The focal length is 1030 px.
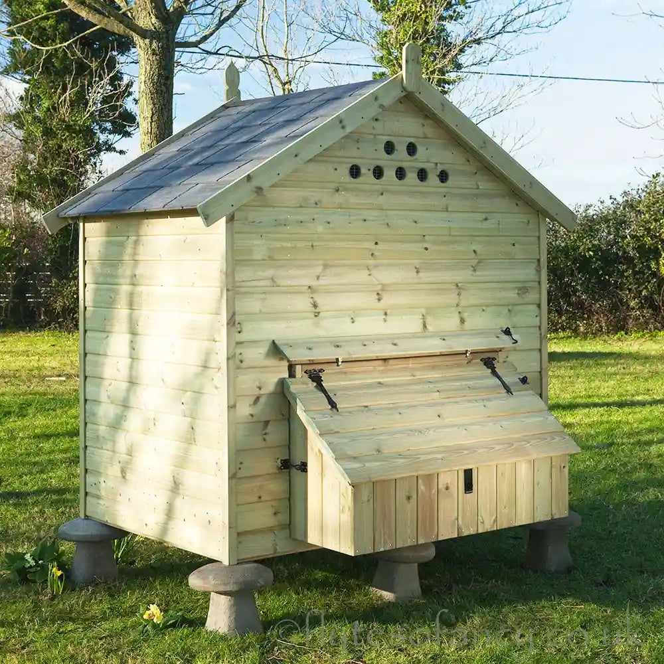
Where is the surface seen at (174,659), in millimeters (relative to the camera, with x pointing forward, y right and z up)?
(5281, -803, -1671)

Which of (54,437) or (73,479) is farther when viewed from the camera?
(54,437)

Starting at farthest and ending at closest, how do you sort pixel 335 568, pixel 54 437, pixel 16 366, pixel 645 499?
pixel 16 366 > pixel 54 437 > pixel 645 499 > pixel 335 568

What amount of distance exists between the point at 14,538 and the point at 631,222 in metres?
16.9

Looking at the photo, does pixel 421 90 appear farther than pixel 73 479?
No

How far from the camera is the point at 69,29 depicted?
26484mm

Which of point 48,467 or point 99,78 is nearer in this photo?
point 48,467

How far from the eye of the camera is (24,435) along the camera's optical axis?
11516 millimetres

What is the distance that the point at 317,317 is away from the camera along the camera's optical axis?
5969mm

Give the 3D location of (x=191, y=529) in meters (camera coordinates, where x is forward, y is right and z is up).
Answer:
(5.96, -0.81, -1.14)

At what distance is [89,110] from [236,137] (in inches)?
616

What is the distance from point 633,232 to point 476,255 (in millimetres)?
15730

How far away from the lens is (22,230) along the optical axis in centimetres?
2420

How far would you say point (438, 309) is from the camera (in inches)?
257

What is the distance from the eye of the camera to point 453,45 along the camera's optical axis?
17.6 m

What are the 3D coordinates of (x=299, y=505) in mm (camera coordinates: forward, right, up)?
(5812, -185, -977)

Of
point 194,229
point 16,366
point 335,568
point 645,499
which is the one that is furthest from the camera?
point 16,366

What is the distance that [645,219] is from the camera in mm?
21344

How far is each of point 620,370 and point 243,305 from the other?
37.8 feet

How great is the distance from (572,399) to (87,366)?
8.20 metres

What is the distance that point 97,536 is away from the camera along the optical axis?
6637 mm

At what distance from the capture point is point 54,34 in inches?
1016

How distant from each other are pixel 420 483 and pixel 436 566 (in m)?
1.49
